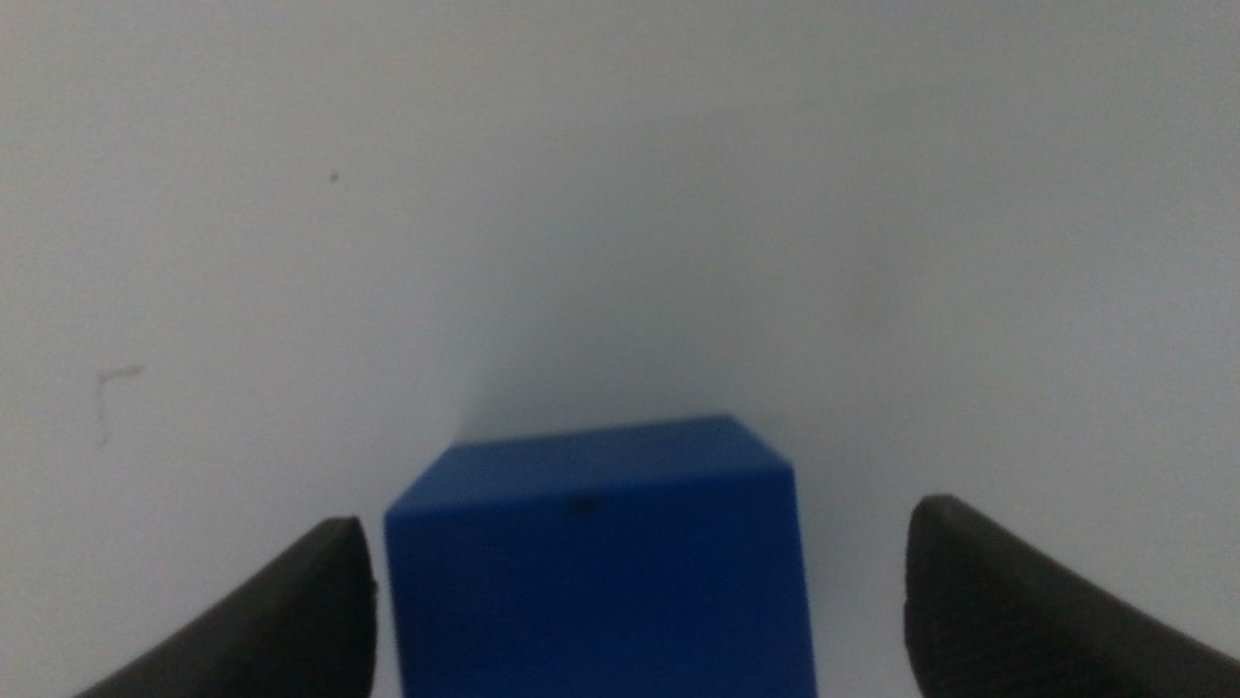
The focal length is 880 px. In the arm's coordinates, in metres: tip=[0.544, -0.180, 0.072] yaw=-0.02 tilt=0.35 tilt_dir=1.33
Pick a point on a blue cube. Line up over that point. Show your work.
Blue cube: pixel (595, 559)
Where the gripper would land: (647, 576)
Offset right in the image ≈ -0.007 m
Offset up in the image ≈ 0.003 m
Image right, in the arm's axes = (cos(yaw), sin(yaw)) = (cos(-0.02), sin(-0.02)) = (1.000, -0.020)
Image up, in the arm's axes = (-sin(yaw), cos(yaw)) = (0.020, 1.000)
Move = offset right * image right + offset up * image up = -0.007 * (1.000, -0.020) + 0.003 * (0.020, 1.000) = (-0.007, 0.003) m
Target = tip + move = (0.544, -0.180) + (-0.007, 0.003) = (0.537, -0.177) m
Length of the move = sqrt((-0.007)^2 + 0.003^2) = 0.008 m
Lined up to begin with (within 0.02 m)? 0.008 < 0.02, so yes
